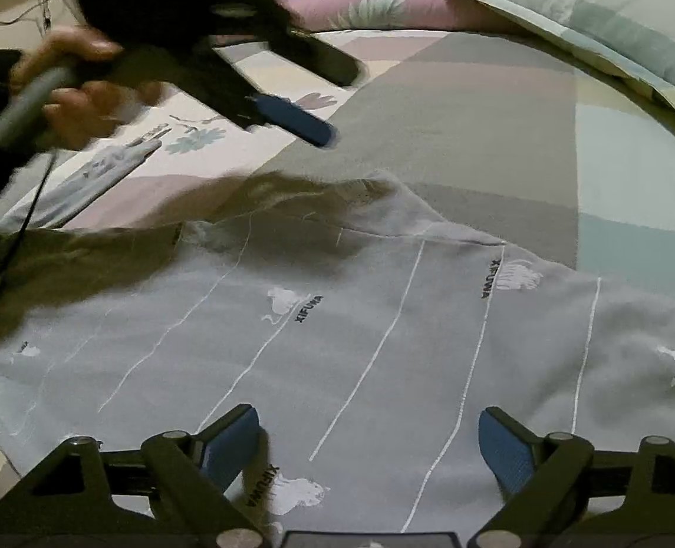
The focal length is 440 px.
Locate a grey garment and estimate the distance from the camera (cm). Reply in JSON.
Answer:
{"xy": [385, 320], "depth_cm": 18.9}

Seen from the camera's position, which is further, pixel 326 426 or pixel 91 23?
pixel 91 23

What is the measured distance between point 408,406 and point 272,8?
18.2cm

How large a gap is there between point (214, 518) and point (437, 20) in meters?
0.955

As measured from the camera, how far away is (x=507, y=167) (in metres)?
0.290

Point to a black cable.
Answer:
[12, 249]

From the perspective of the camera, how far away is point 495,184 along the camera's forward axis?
0.273m

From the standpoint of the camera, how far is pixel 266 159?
0.362m

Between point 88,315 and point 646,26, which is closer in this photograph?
point 88,315

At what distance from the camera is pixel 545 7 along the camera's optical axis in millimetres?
528

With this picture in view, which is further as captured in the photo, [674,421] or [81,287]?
[81,287]

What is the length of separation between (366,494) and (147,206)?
0.296 metres

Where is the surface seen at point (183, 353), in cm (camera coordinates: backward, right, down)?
(-19.4, -7.3, 3.6)

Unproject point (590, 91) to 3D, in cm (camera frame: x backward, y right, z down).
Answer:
(-42.5, 29.3, -22.6)

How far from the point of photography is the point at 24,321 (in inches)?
9.45

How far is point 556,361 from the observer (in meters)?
0.154

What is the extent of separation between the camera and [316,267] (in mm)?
224

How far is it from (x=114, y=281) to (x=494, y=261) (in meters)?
0.222

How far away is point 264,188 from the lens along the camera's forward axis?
1.045 ft
